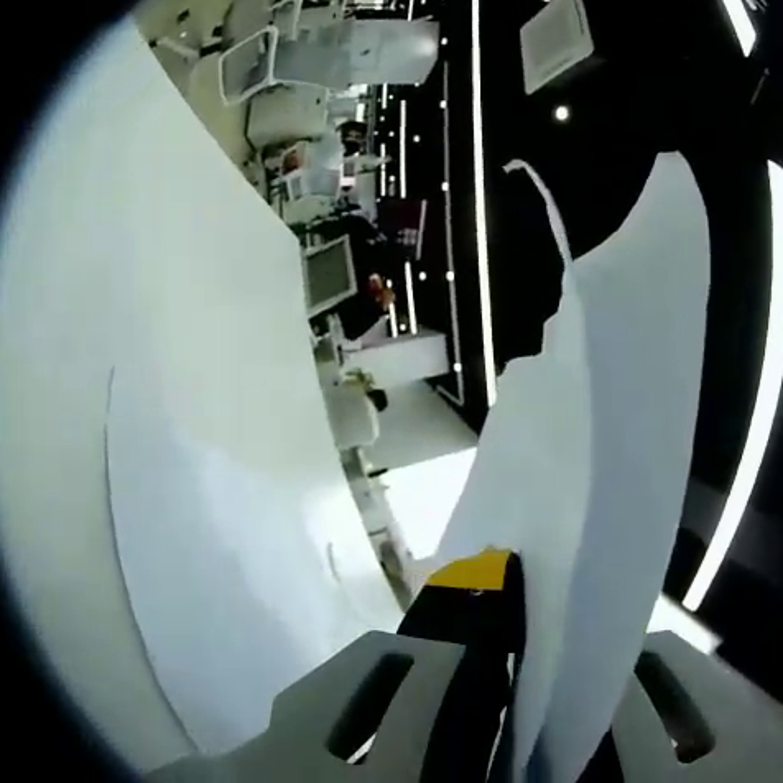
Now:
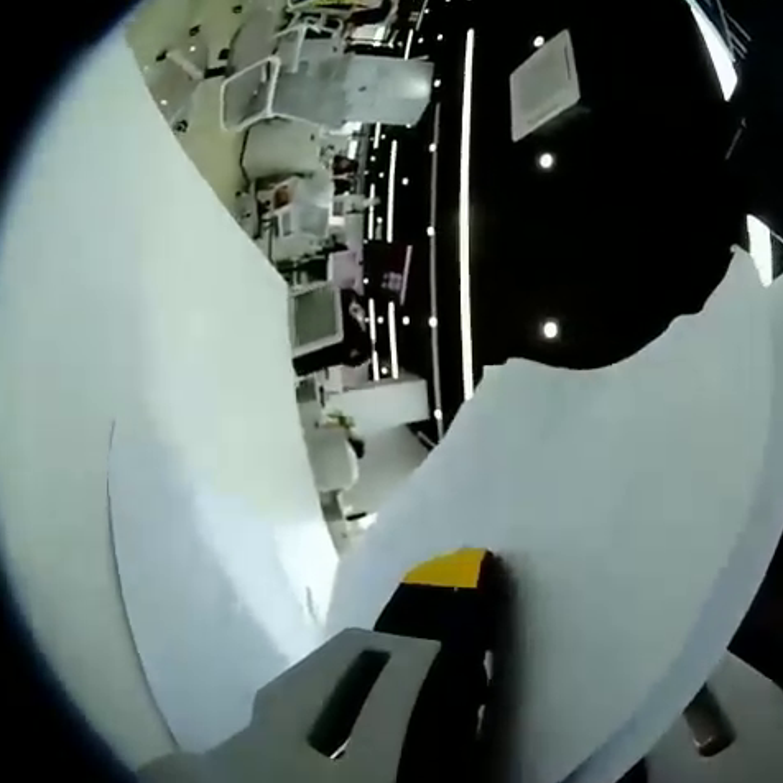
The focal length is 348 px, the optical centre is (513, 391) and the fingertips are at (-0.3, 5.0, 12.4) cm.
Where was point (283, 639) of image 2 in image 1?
[306, 607]
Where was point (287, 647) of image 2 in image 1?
[310, 614]
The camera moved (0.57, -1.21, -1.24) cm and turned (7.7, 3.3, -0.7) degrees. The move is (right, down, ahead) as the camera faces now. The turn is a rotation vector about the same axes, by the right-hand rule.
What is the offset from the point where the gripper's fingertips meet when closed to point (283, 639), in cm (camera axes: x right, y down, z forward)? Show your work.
Same point in image 1: (306, 607)
Lens distortion: too large to triangulate
Depth by eye ≈ 17.3 cm
Right of the camera ≈ -18.0 cm
Down from the camera ≈ 19.4 cm
Offset = (right, down, depth) - fingertips = (-18.0, 19.4, 17.3) - (-0.3, 5.0, 12.4) = (-17.7, 14.4, 4.9) cm
Would the fingertips close on that exact spot? no
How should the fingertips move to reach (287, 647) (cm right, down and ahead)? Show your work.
Same point in image 1: (310, 614)
Lens distortion: too large to triangulate
Depth by eye ≈ 17.1 cm
Right of the camera ≈ -17.8 cm
Down from the camera ≈ 20.1 cm
Offset = (right, down, depth) - fingertips = (-17.8, 20.1, 17.1) - (-0.3, 5.0, 12.4) = (-17.5, 15.1, 4.7) cm
Would the fingertips close on that exact spot? no
